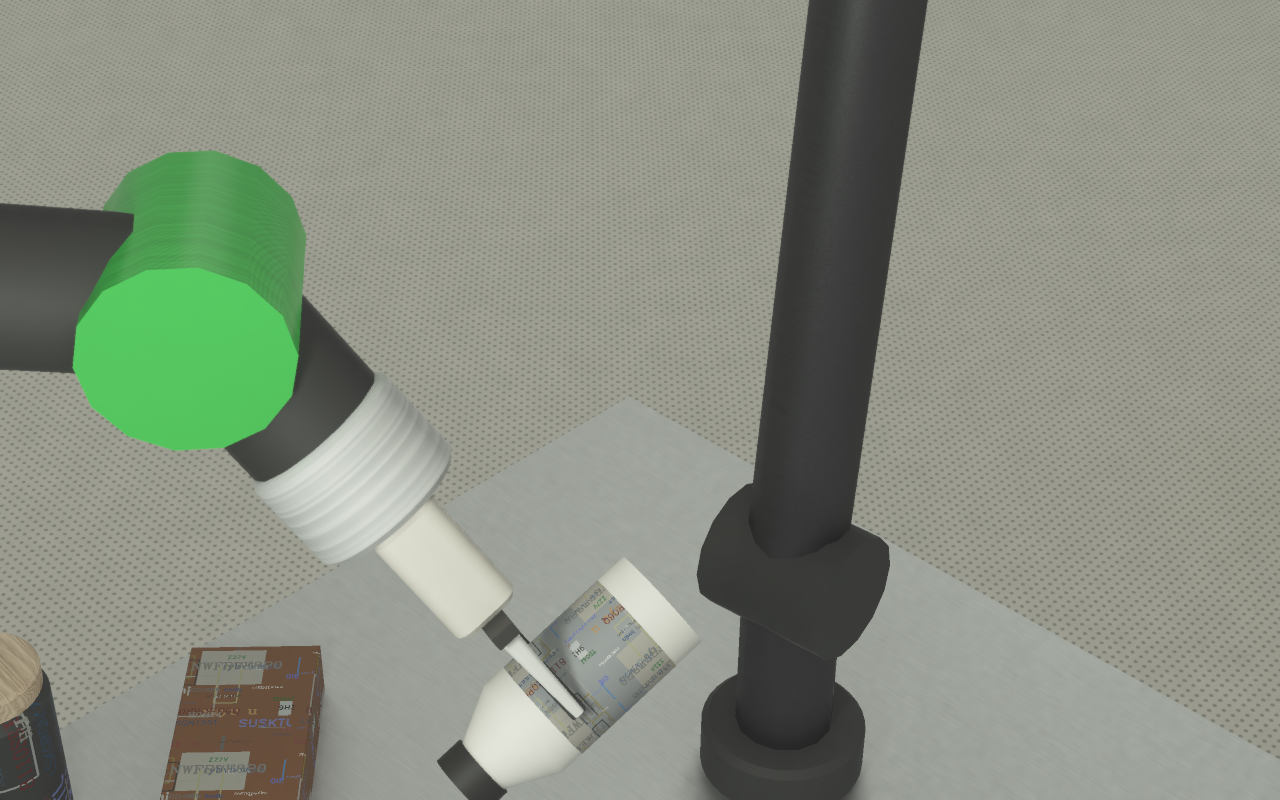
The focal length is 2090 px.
**Question:** So how far away from us is the bottle at (592,663) in this picture?
**Answer:** Around 86.3cm

**Question:** So how far away from us is the spot at pixel (42,90) in this picture?
**Answer:** Around 386.3cm

**Question:** So how far away from us is the spot at pixel (804,438) in this picture?
**Answer:** Around 106.3cm

**Question:** So how far away from us is the spot at pixel (783,373) in this picture?
**Answer:** Around 105.4cm

**Question:** So how far away from us is the spot at pixel (498,368) in this picture?
**Answer:** Around 312.9cm

**Question:** So how far away from us is the spot at pixel (230,762) in this picture?
**Answer:** Around 116.2cm

**Question:** The spot at pixel (825,792) and the spot at pixel (878,19): which is further from the camera?
**Answer:** The spot at pixel (825,792)

